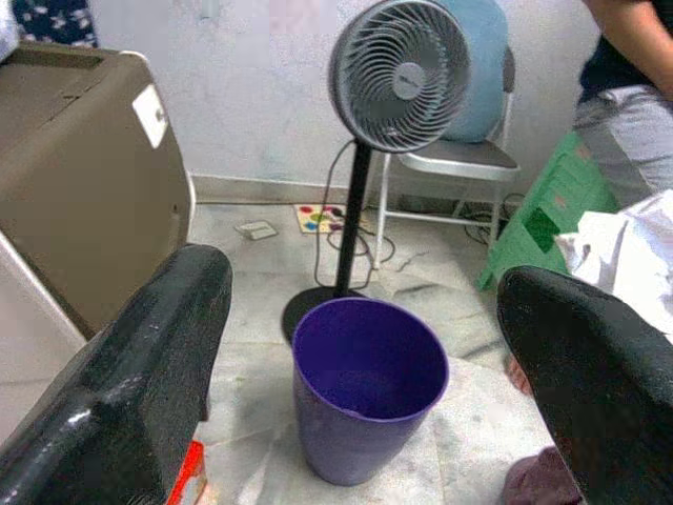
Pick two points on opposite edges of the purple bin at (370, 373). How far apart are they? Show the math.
Actual size: about 32.8 cm
Opposite edges: (369, 299), (373, 475)
Apparent size = sqrt((373 - 369)^2 + (475 - 299)^2) = 176 px
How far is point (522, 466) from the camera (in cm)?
88.9
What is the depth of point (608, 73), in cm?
92.6
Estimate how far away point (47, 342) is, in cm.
24.8
